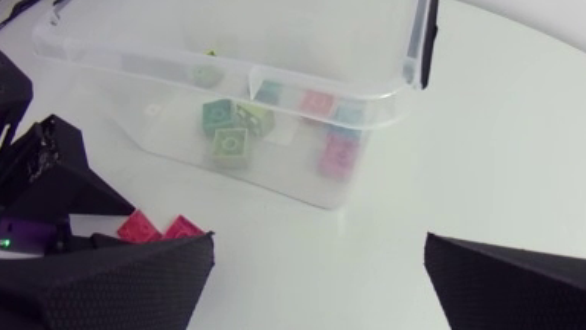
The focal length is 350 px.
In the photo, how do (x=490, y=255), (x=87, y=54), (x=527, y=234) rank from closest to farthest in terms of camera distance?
(x=490, y=255) < (x=87, y=54) < (x=527, y=234)

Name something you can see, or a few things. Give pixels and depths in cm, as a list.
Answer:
- red bricks [133, 226]: 29.5 cm

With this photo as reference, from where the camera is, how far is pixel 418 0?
203 mm

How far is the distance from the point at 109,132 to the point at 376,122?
1.115ft

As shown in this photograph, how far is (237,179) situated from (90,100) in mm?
253

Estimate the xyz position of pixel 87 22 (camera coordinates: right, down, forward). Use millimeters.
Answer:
(-186, -123, 251)

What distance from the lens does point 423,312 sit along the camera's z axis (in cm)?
25.0

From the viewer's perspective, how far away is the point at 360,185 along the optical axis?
1.032 ft

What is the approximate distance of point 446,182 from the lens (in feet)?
1.011

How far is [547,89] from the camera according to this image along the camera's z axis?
0.362 m

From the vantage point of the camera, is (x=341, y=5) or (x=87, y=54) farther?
(x=341, y=5)

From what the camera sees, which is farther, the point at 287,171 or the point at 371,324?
the point at 287,171

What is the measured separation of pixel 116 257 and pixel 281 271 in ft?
0.742

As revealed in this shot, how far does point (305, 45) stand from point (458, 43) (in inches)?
8.94

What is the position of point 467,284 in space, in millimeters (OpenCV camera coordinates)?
(43, 30, 75)

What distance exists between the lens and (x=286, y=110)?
0.514ft

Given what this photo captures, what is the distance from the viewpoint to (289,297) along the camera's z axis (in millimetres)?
267

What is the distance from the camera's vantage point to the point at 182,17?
357 mm
